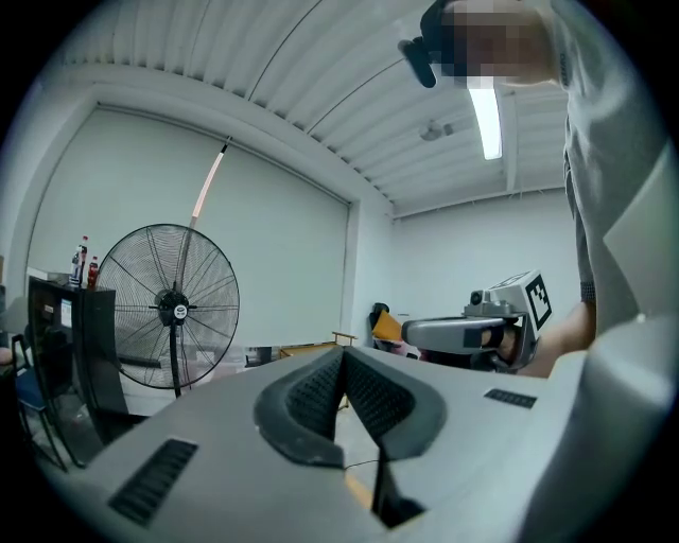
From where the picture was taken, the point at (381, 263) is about 2.41 metres away.
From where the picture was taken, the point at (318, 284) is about 1.83 metres away.
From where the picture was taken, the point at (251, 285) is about 1.33 metres away.
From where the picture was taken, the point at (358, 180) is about 2.07 metres away.
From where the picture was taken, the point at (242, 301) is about 1.27 metres away.
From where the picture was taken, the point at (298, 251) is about 1.68 metres away.
